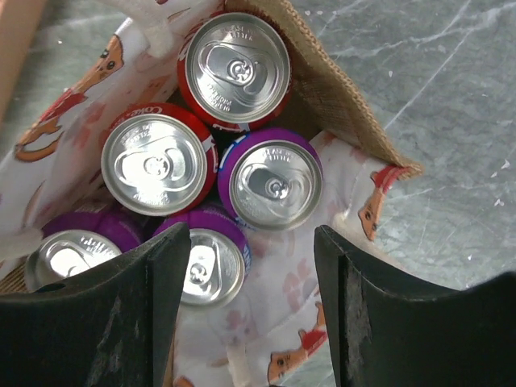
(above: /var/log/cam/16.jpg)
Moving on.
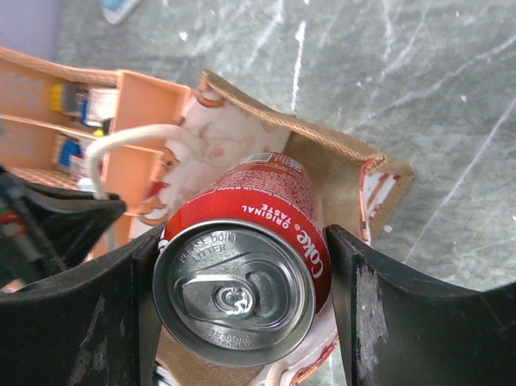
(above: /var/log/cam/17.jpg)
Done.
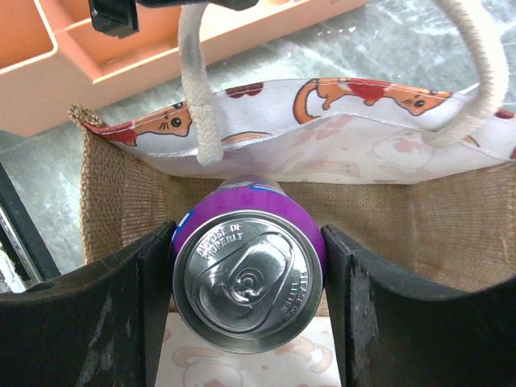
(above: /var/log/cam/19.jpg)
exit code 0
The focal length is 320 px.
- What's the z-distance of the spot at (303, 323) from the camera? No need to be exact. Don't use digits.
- Twelve centimetres
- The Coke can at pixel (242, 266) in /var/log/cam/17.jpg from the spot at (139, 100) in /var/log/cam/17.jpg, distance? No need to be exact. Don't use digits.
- Thirty-four centimetres
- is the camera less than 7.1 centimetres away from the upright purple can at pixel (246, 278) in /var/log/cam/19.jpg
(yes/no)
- No
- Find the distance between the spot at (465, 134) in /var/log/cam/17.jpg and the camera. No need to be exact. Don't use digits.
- Twenty-seven centimetres
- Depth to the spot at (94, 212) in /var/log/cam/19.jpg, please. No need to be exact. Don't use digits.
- Twelve centimetres
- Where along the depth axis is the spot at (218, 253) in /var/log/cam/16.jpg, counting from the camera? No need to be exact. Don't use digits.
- Eighteen centimetres
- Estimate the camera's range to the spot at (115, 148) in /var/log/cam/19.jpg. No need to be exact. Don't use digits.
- Thirteen centimetres
